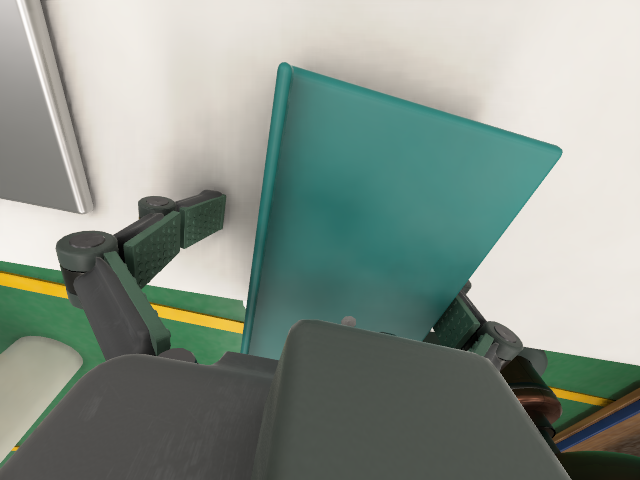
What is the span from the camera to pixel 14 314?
133.1 cm

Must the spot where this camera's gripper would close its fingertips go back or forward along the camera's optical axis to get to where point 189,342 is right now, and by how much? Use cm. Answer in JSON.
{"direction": "forward", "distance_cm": 130.3}

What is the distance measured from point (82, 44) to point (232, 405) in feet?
0.556

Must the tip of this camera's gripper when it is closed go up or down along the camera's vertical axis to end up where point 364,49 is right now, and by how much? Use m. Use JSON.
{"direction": "up", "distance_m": 0.085}

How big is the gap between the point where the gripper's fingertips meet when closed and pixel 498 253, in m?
0.135

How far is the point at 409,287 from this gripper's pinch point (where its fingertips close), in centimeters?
7.6

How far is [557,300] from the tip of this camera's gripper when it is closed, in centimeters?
21.4

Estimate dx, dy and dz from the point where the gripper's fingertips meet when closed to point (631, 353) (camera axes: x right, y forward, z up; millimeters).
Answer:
(318, 78, -121)

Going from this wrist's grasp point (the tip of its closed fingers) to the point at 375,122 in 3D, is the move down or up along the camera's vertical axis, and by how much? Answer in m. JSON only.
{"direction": "up", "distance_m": 0.032}

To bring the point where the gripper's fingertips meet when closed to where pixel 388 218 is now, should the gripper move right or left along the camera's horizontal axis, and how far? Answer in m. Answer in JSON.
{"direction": "right", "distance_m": 0.029}

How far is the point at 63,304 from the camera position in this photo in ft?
4.247

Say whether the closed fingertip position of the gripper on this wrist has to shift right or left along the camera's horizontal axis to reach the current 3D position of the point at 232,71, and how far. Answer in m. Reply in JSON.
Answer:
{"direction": "left", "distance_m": 0.041}

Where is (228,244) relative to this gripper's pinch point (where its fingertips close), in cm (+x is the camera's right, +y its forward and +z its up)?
(-6.3, 0.3, -0.9)

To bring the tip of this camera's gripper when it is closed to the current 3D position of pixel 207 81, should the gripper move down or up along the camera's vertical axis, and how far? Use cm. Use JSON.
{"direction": "up", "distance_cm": 7.3}

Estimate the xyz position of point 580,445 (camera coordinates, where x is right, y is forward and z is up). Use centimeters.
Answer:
(227.4, 215.5, -179.4)

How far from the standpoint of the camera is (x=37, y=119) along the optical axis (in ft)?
0.401

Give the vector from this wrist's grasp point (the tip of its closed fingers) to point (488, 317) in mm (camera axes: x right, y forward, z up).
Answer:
(152, 47, -74)

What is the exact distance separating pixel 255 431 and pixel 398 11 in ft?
0.512

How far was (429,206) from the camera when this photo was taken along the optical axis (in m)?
0.095

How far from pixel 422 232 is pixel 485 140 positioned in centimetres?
3.8
